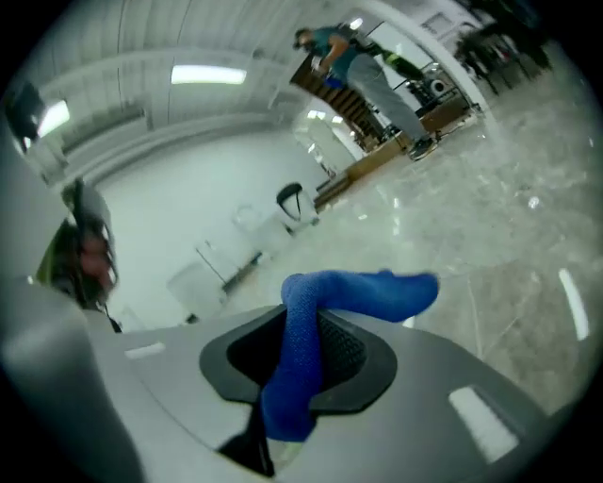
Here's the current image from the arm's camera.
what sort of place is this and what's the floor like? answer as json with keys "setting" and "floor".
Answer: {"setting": "large indoor room", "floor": "shiny, pale grey"}
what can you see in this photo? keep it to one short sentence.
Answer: a bent blue object, a black-rimmed opening in a pale surface, a standing person, a shiny floor and ceiling lights.
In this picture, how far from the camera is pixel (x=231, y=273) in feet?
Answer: 6 feet
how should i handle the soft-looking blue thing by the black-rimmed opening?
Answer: grip it gently and lift it slowly so it doesn't snag on the black rim.
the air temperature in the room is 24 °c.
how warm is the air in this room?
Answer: 24 °c
